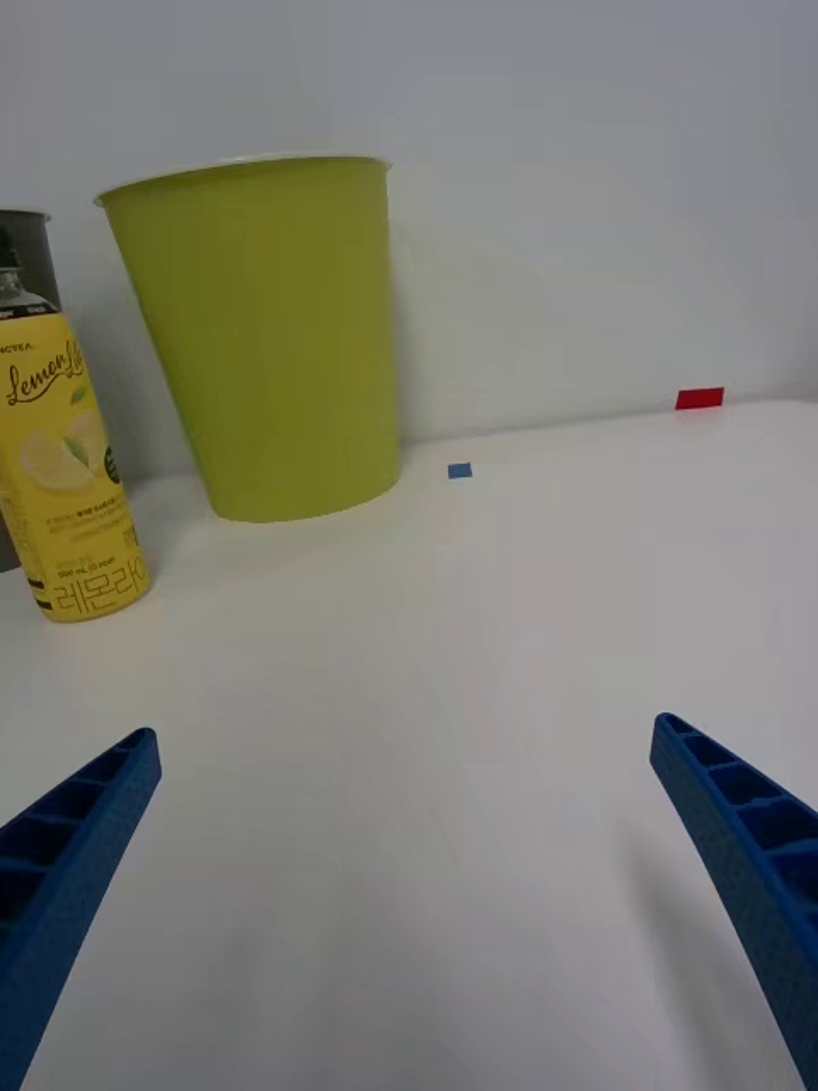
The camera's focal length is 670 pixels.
Moving the bottle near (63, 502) over to the yellow-green bin near (271, 319) requires a horizontal shift in the frame to the right.
The yellow-green bin near (271, 319) is the target; the vertical direction the bottle needs to travel in the image is up.
